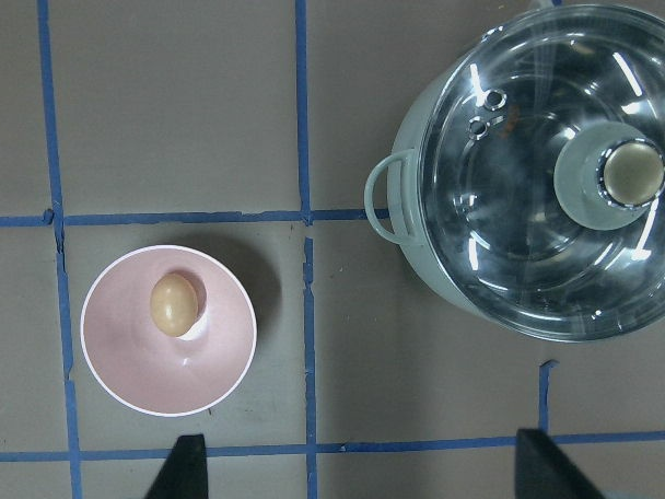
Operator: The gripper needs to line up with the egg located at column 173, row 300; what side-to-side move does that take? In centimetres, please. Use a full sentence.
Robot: To line the gripper up with the egg located at column 173, row 300, it needs to move 14.6 cm to the left.
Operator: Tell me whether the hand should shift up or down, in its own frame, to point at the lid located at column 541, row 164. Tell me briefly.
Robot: Go up.
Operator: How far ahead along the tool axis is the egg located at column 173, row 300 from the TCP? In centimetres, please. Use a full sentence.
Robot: The remaining forward travel before the fingers are even with the egg located at column 173, row 300 is 29.9 cm.
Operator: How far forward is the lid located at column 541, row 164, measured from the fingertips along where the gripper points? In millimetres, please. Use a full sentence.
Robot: The along-axis distance from the fingertips to the lid located at column 541, row 164 works out to 308 mm.
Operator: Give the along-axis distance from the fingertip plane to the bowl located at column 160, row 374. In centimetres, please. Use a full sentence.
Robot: Only counting the approach direction, the bowl located at column 160, row 374 is forward of the fingertip plane by 30.4 cm.
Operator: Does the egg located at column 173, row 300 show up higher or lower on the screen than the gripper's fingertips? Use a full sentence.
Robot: The egg located at column 173, row 300 is higher in the photo.
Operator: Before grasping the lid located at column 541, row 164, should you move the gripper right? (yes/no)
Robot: yes
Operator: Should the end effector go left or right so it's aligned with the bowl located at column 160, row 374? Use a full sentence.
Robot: In the photo, the bowl located at column 160, row 374 is found to the left of the gripper.
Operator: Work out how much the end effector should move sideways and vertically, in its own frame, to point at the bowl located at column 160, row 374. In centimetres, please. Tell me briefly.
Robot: Go 16.2 cm to the left and 8.0 cm down.
